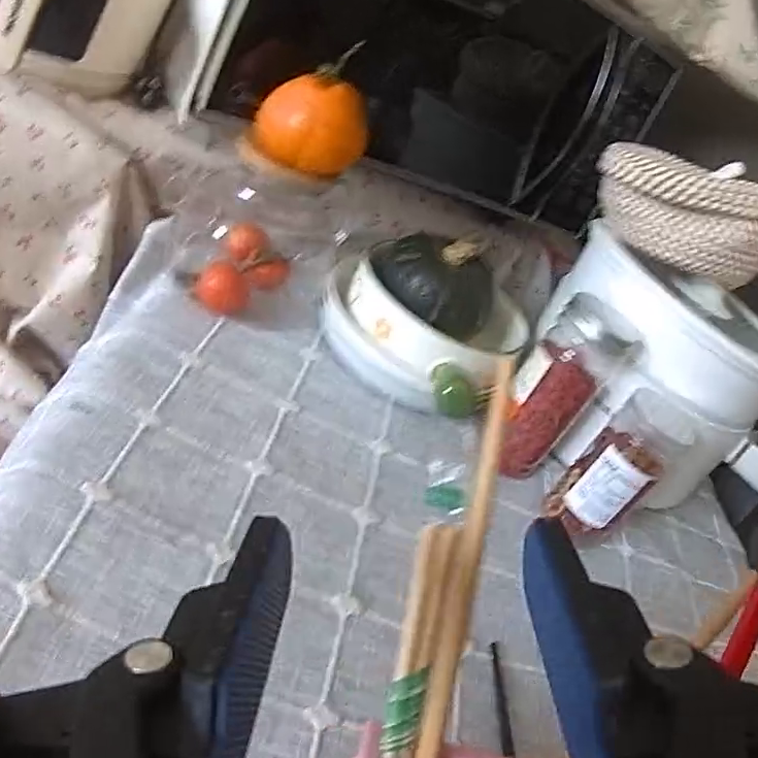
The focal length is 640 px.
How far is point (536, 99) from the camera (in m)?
0.571
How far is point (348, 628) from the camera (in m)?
0.309
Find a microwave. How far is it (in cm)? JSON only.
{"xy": [493, 68], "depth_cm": 53.5}
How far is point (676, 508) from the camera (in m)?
0.560
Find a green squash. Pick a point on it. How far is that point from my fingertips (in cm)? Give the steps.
Where the fingertips would meet: pixel (404, 541), depth ≈ 13.1 cm
Green squash: pixel (441, 277), depth ≈ 47.6 cm
Ahead = object depth − fingertip depth = 47.6 − 13.1 = 34.5 cm
Right of the fingertips ≈ 2.8 cm
Down from the fingertips ≈ -10.9 cm
Straight-line distance = √(ahead² + right² + down²) = √(34.5² + 2.8² + (-10.9)²) = 36.3 cm
